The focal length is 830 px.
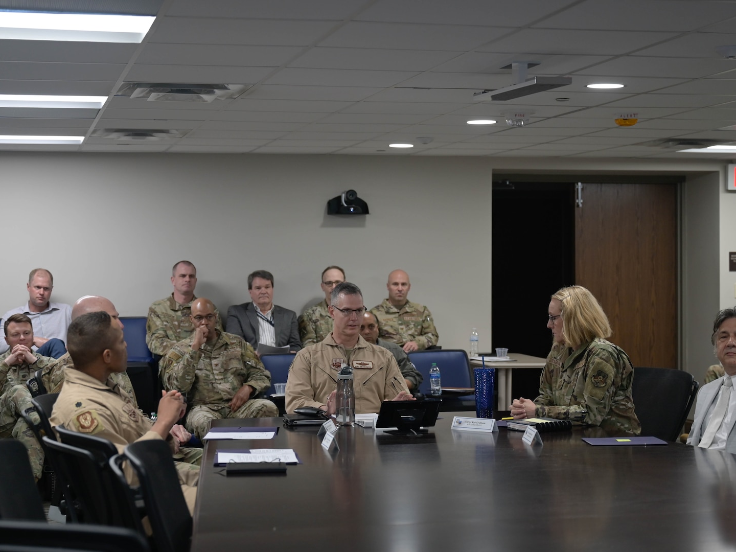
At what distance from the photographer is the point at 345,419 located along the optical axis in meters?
3.69

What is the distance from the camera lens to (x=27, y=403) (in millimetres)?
5565

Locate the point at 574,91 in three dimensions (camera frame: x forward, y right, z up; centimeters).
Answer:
(521, 130, 116)

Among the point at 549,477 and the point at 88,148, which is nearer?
the point at 549,477

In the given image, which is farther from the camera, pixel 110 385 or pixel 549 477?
pixel 110 385

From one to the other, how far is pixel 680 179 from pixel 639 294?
142 centimetres

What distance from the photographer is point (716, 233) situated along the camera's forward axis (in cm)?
902

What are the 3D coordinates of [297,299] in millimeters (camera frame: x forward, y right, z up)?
(8544, -728, -244)

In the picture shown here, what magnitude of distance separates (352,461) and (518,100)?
11.1ft

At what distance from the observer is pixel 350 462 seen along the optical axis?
2.86m

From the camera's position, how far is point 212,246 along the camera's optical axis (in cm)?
843

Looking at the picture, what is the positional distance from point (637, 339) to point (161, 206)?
5533 millimetres

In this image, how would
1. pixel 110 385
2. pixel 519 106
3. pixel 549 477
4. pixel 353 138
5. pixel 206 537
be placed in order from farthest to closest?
pixel 353 138 > pixel 519 106 > pixel 110 385 > pixel 549 477 > pixel 206 537

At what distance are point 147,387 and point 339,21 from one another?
423 cm

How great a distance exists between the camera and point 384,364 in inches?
175

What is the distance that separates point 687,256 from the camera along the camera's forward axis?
9566mm

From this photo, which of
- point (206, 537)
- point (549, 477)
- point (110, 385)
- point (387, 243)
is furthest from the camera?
point (387, 243)

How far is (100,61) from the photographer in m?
4.37

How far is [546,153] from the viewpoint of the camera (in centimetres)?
832

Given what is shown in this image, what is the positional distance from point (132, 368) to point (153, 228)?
1922 mm

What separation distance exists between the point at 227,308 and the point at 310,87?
12.5ft

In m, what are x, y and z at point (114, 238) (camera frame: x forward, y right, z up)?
(8.24, -2.51, 0.37)

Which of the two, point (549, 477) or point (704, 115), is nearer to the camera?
point (549, 477)
